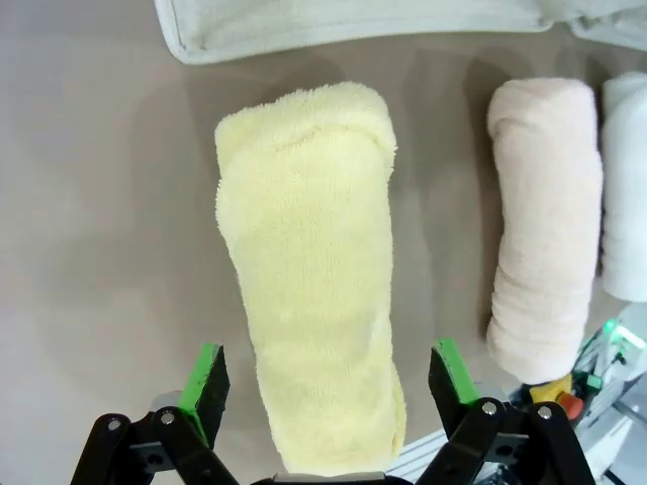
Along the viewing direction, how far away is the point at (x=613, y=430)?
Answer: ~68.7 centimetres
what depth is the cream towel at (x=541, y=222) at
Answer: ~19.5 centimetres
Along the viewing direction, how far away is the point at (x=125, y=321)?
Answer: ~19.6 centimetres
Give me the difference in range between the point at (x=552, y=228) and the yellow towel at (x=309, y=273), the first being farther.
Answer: ~4.4 centimetres
